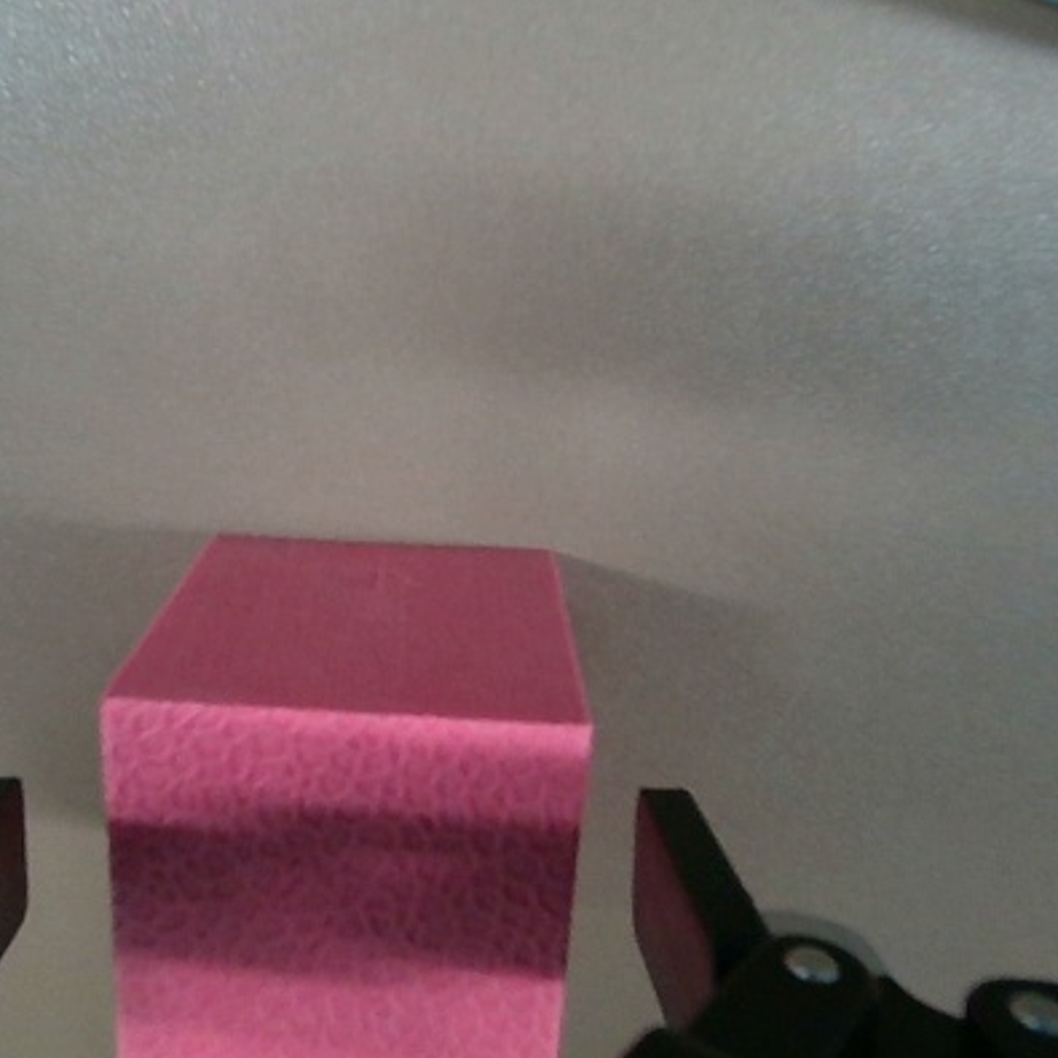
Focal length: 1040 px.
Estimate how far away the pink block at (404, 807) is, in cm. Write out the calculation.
Actual span ≈ 5.8 cm
Edge pixels: (108, 807), (582, 807)
Span in the image = 582 − 108 = 474 px
Depth = focal length × actual span / span in the image = 1040 × 5.8 / 474 = 12.7 cm
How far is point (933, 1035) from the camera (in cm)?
10.1
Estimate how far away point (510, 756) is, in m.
0.124
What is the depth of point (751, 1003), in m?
0.098
